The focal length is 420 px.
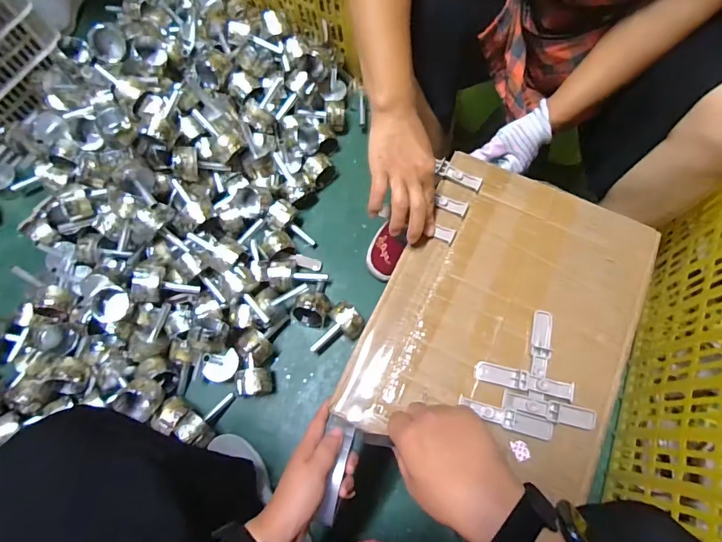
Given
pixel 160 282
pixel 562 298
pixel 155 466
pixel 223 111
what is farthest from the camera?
pixel 223 111

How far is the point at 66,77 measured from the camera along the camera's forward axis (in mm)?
891

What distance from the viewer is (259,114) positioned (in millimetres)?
830

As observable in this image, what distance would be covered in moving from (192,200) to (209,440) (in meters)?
0.426

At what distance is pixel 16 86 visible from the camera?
864 millimetres

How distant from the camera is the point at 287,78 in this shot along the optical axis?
2.791 ft

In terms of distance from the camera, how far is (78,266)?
0.813 m

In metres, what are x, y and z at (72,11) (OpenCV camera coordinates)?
(-0.695, -0.625, 1.016)

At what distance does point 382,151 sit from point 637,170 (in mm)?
353

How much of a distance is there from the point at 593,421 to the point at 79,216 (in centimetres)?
87.3

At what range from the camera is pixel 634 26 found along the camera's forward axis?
52.6 centimetres

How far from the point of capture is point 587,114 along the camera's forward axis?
2.124ft

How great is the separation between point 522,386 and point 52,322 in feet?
2.597

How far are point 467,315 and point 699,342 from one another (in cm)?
36.2

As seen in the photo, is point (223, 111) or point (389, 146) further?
point (223, 111)

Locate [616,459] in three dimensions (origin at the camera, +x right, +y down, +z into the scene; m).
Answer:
(0.435, 0.321, 0.718)

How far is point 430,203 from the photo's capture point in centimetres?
49.8

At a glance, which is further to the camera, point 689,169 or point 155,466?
point 689,169

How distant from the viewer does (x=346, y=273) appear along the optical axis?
839mm

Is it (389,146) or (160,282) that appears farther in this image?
(160,282)

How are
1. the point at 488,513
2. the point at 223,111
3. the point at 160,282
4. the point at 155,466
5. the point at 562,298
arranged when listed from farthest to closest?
1. the point at 223,111
2. the point at 160,282
3. the point at 562,298
4. the point at 155,466
5. the point at 488,513

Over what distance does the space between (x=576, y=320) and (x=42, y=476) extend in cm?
55.0

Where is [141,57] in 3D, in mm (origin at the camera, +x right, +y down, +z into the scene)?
(-414, -403, 798)
